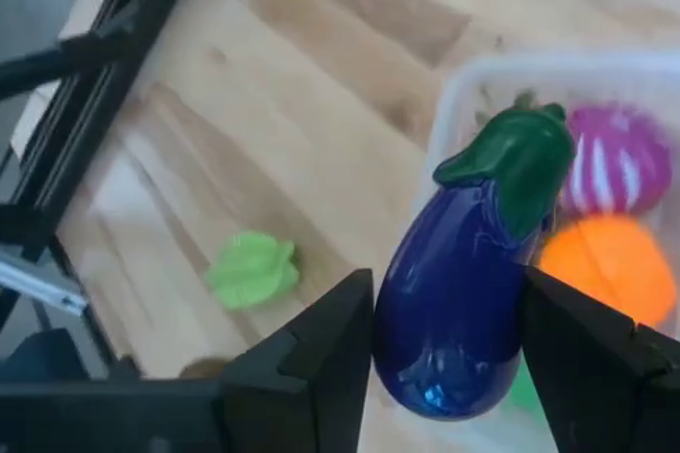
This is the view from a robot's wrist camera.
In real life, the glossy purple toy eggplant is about 6.6 cm long.
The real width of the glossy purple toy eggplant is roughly 2.6 cm.
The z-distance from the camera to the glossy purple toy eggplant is 8.9 cm.
